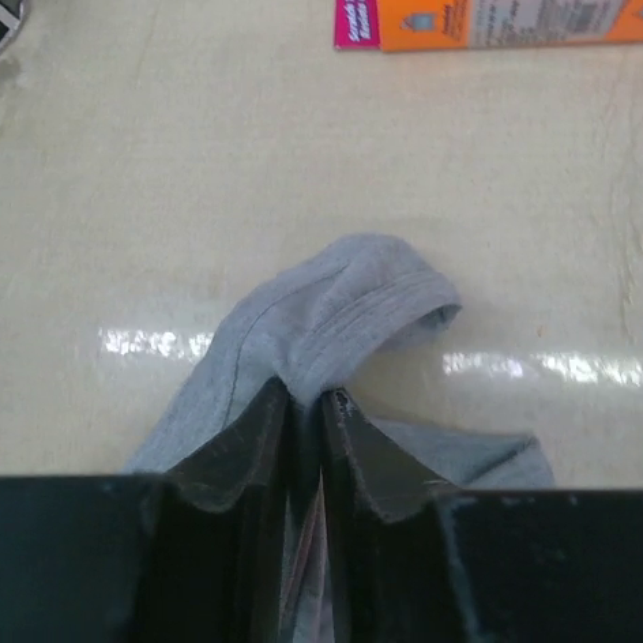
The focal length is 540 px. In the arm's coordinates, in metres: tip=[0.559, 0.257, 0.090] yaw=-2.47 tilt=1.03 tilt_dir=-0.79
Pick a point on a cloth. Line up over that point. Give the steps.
Cloth: at (367, 296)
Going straight down, the gripper lands at: (304, 388)
Offset right in the picture ≈ 0.018 m
Offset up in the picture ≈ 0.026 m
Picture right, in the arm's axes = (cos(yaw), sin(yaw)) = (cos(-2.47), sin(-2.47)) = (-0.783, -0.622)
Picture up, in the arm's axes = (-sin(yaw), cos(yaw)) = (0.622, -0.783)
Move = offset right * picture right + offset up * picture up = 0.018 * (-0.783, -0.622) + 0.026 * (0.622, -0.783) = (0.002, -0.032) m
Target = tip + move = (0.559, 0.257) + (0.002, -0.032) = (0.561, 0.225) m
Distance to move = sqrt(0.002^2 + (-0.032)^2) = 0.032 m
Lined up before the move (within 0.02 m)? 0.032 >= 0.02, so no
